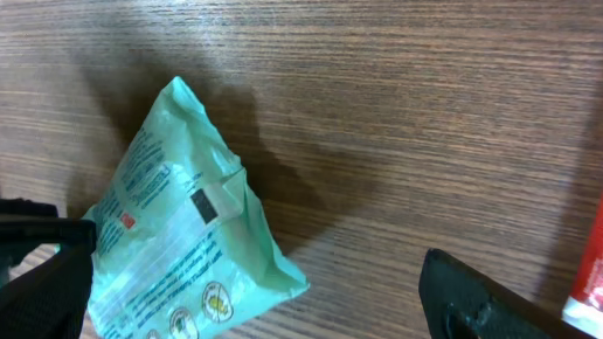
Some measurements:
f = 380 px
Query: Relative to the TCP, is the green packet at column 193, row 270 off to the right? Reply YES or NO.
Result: NO
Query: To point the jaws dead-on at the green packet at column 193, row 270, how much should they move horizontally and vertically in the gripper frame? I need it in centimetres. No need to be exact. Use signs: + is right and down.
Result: (-2, 3)
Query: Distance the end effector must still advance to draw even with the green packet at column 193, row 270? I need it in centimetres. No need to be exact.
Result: 3
